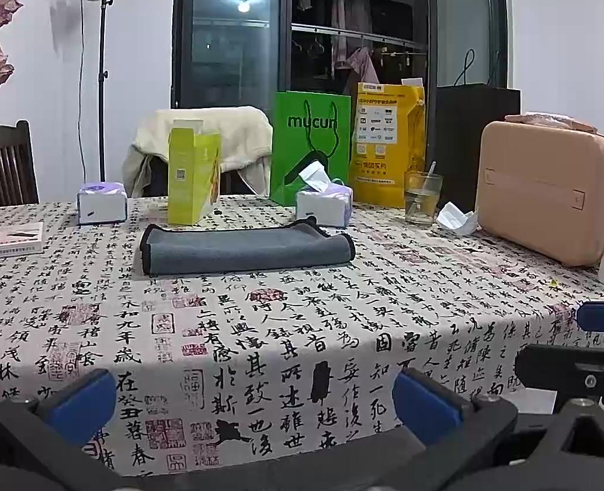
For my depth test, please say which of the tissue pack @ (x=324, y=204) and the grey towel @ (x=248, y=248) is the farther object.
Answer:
the tissue pack
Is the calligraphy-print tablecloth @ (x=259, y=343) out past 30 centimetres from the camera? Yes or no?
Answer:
yes
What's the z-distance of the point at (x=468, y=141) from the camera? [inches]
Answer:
approximately 37.4 inches
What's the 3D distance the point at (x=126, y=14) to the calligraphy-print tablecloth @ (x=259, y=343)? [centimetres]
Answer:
approximately 217.1 centimetres
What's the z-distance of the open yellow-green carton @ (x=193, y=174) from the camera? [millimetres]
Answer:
approximately 768 millimetres
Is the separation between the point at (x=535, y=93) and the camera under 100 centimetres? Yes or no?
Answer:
no
